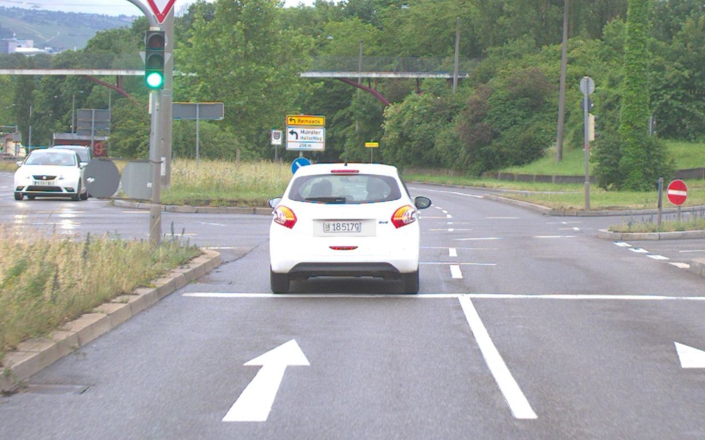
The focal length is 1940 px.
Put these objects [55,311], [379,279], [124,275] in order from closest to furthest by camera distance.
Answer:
[55,311], [124,275], [379,279]

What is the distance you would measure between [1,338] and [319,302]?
26.1 ft

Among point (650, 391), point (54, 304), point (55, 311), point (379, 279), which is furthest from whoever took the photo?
point (379, 279)

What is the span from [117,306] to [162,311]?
3.46 feet

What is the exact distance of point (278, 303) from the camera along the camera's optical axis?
20.0m

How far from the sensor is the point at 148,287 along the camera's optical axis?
19.8m

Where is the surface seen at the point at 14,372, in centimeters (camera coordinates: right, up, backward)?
(-222, -100, -1279)

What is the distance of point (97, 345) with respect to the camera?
15.5 metres

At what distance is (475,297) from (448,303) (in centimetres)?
88

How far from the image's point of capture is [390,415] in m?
11.7

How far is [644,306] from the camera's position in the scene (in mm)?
20142

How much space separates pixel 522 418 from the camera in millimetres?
11471

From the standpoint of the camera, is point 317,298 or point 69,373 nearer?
point 69,373

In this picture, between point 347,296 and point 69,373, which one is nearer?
point 69,373

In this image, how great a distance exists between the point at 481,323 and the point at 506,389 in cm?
491

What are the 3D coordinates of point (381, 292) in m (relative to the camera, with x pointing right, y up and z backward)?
(0.32, -0.81, -21.69)

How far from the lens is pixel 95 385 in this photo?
1307 cm

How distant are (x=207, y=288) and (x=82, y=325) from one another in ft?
22.0

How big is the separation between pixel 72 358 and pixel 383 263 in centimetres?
646

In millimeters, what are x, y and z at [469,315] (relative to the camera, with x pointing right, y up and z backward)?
(1141, -929, -18890)

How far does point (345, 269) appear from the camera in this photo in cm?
2061

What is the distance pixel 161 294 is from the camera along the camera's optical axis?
64.7ft

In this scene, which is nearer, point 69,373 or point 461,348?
point 69,373
